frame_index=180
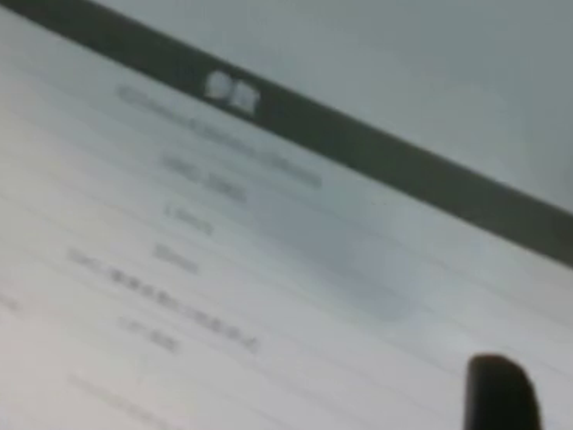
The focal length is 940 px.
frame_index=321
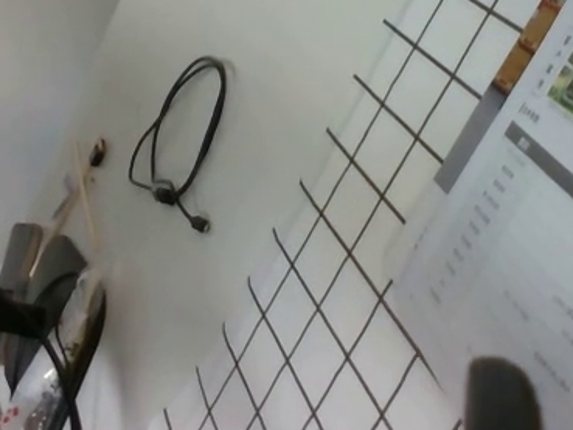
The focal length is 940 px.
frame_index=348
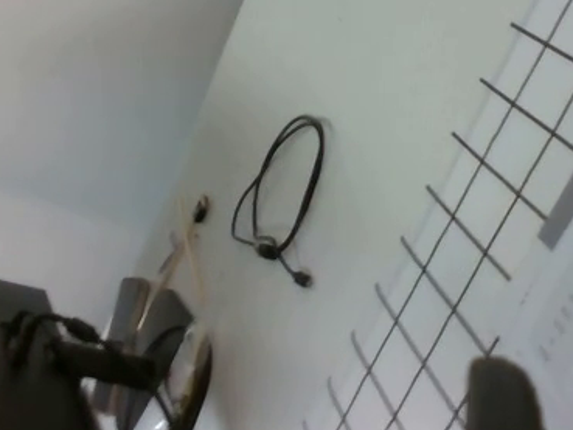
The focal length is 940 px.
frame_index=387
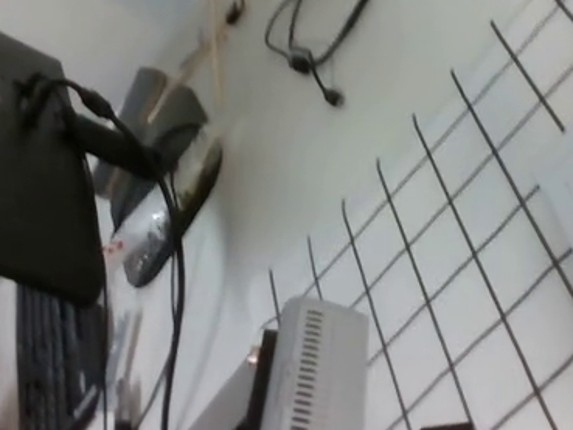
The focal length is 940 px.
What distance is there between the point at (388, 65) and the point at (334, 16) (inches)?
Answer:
5.2 in
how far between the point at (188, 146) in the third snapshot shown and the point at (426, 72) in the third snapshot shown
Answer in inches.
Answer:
21.7 in
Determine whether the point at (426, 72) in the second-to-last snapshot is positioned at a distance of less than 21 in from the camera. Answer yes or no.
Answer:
no
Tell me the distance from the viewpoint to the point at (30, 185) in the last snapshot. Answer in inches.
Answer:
30.5 in
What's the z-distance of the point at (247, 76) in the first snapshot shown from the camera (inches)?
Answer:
6.0 in
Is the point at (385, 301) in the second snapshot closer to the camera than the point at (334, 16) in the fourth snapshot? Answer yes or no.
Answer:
yes
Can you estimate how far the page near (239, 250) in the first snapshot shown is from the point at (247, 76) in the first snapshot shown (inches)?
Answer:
1.2 in
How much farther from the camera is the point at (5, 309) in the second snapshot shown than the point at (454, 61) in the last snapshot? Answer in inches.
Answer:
11.1 in
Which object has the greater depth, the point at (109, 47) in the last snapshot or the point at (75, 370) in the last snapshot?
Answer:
the point at (109, 47) in the last snapshot
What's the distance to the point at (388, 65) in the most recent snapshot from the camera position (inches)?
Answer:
27.0 in
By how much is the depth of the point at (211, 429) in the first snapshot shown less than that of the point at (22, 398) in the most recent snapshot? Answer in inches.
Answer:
34.4 in
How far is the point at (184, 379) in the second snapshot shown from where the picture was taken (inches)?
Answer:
28.0 in
